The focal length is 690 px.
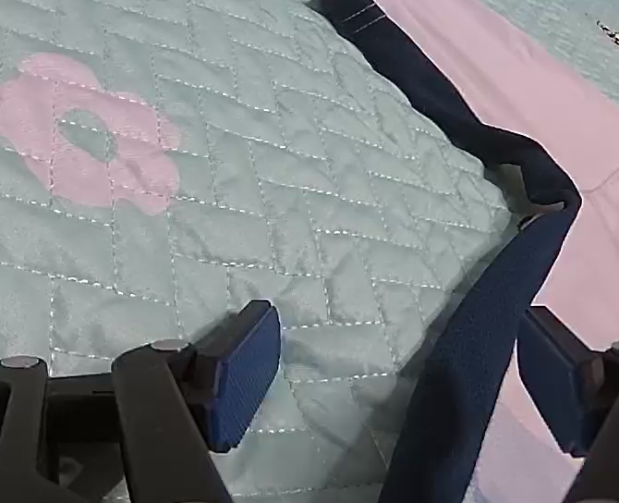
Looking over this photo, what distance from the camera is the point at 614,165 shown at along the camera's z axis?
36.5cm

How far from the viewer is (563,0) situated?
25.48 inches

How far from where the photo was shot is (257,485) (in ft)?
0.407

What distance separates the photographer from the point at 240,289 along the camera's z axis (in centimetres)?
15.4

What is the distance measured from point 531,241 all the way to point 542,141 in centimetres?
12.5

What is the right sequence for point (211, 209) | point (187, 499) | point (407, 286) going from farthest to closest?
point (407, 286), point (211, 209), point (187, 499)

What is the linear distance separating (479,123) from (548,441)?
13.8 cm

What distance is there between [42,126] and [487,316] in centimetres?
12.5

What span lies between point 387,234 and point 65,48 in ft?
0.344

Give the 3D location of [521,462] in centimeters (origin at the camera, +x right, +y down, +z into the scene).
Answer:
(5.3, 5.6, 16.8)

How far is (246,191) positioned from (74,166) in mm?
47

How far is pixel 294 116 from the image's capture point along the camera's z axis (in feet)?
0.690

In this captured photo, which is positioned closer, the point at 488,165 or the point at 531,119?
the point at 488,165

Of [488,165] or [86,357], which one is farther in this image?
[488,165]

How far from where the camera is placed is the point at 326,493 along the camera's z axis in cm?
13.2

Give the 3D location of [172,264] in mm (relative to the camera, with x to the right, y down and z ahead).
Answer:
(-30, 3, 146)

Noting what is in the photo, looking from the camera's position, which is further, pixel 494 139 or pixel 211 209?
pixel 494 139

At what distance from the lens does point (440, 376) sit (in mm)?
165

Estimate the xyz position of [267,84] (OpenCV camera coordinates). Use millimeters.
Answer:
(-14, -52, 211)

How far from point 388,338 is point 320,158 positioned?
0.062 metres

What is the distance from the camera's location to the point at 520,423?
0.582ft

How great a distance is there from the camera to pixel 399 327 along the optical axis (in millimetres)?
177

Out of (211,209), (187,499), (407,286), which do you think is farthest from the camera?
(407,286)
